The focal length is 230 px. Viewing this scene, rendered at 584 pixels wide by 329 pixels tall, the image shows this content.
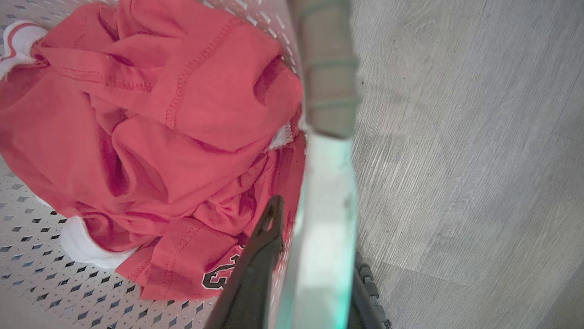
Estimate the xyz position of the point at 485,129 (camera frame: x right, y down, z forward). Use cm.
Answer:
(32.7, -5.9, 37.4)

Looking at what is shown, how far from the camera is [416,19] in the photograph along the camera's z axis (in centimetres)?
35.3

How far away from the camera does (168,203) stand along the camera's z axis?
0.505 ft

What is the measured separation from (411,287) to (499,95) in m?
0.38

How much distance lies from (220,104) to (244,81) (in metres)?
0.02

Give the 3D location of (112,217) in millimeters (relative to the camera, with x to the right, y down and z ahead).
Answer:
(-139, 41, 170)

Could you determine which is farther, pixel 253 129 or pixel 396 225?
pixel 396 225

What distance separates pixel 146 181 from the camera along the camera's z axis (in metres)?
0.15

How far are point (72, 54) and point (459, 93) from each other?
47.6cm

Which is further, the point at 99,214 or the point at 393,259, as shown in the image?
the point at 393,259

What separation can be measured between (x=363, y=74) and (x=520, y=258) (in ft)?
1.46

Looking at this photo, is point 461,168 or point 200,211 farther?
point 461,168

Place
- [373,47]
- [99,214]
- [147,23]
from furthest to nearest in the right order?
[373,47] > [99,214] > [147,23]

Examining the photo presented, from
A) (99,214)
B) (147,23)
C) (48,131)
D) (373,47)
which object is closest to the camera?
(147,23)

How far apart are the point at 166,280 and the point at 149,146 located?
0.321 feet

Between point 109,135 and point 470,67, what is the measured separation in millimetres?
484

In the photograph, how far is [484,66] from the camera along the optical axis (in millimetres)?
357

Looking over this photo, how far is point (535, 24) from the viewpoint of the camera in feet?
1.10

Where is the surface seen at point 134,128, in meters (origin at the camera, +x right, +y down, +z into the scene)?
(-0.093, -0.021, 0.131)

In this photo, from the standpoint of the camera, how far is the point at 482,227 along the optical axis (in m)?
0.40

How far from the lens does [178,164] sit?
0.444 feet

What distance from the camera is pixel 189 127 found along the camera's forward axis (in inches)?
4.52

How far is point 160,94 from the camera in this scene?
0.353 ft
